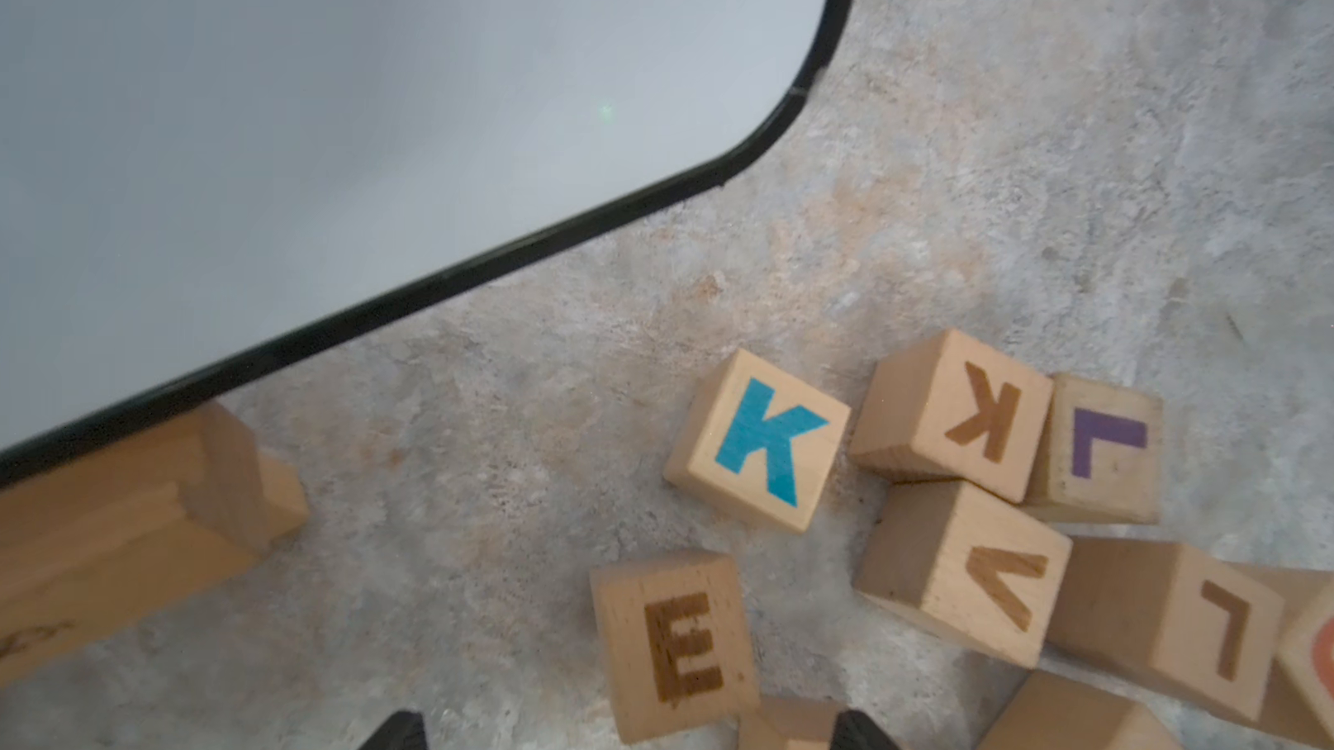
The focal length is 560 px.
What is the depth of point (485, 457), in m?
0.143
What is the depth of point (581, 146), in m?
0.089
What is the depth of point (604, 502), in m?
0.146
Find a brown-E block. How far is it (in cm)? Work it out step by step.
Location: (668, 603)
Edge pixels: (605, 657), (747, 629)
Size in pixels = sqrt((747 - 605)^2 + (657 - 629)^2) = 145 px
True size: about 3.0 cm
Depth = focal length * true size / size in pixels = 560 * 3.0 / 145 = 11.6 cm
